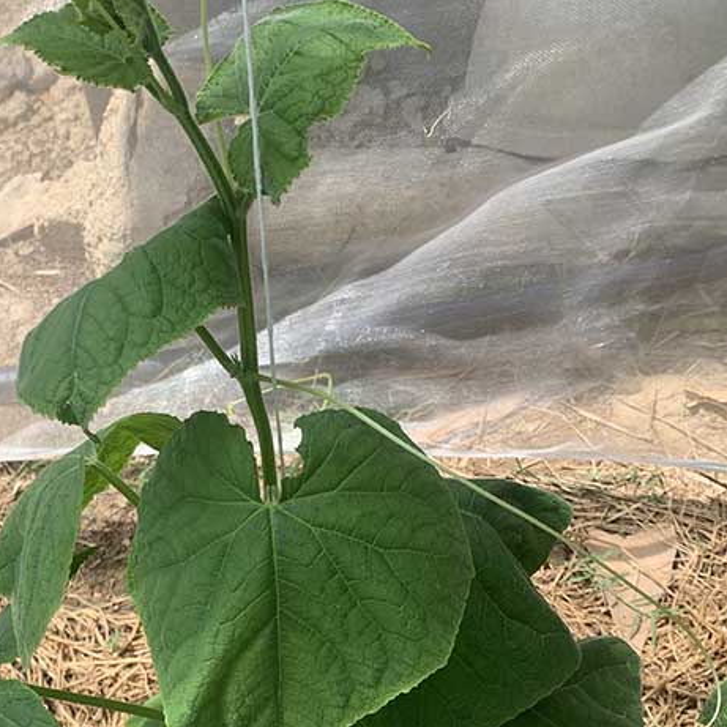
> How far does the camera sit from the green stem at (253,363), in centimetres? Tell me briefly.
From the viewpoint of this photo, the green stem at (253,363) is 69.1 centimetres away.
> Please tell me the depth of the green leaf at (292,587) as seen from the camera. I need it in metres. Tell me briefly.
The estimated depth of the green leaf at (292,587) from the camera is 0.633 metres.
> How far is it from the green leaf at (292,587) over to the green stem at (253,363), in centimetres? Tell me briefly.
Going straight from the green leaf at (292,587) to the green stem at (253,363) covers 11.5 centimetres.
